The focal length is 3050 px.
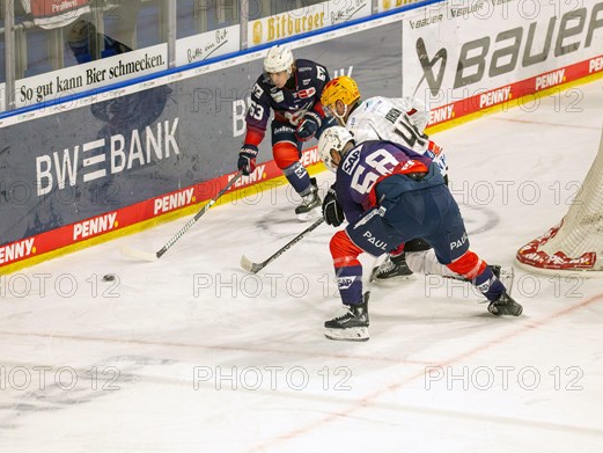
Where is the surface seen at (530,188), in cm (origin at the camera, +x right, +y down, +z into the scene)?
(150, -25, 1999)

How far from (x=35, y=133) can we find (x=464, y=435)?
519 cm

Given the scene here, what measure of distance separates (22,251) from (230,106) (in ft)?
8.42

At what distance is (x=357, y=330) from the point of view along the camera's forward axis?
1522 centimetres

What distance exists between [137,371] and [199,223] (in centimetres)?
471

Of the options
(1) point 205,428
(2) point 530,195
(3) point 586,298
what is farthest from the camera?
(2) point 530,195

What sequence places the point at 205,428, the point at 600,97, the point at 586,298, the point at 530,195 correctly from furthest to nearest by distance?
the point at 600,97, the point at 530,195, the point at 586,298, the point at 205,428

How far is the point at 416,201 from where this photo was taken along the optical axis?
14.9 metres

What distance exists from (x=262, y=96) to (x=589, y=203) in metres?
2.76

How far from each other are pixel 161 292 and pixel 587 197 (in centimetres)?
241

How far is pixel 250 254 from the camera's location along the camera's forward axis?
18133 mm

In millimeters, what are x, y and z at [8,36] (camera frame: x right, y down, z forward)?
(-1656, -1073, 17274)

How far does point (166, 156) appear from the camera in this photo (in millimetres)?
19190

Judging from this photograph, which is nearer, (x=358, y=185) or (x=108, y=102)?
(x=358, y=185)

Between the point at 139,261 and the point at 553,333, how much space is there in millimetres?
3441

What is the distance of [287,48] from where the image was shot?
65.7ft

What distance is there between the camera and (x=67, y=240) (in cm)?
1820

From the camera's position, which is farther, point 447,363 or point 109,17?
point 109,17

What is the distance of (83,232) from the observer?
60.2ft

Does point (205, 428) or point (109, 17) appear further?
point (109, 17)

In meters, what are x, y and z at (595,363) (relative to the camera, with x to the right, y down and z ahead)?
(1.40, 0.65, 14.57)

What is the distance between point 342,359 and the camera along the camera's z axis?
48.7 ft

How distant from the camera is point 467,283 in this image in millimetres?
16848
